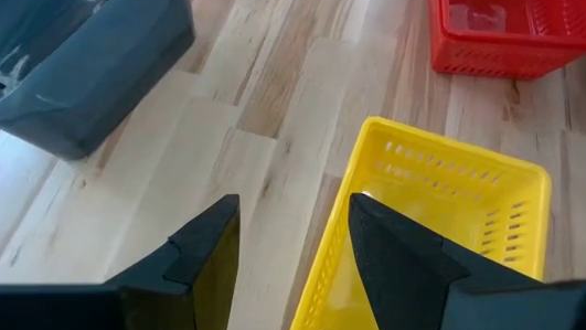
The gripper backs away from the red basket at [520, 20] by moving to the left.
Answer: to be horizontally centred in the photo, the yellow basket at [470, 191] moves left.
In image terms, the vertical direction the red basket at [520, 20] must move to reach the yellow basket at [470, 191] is down.
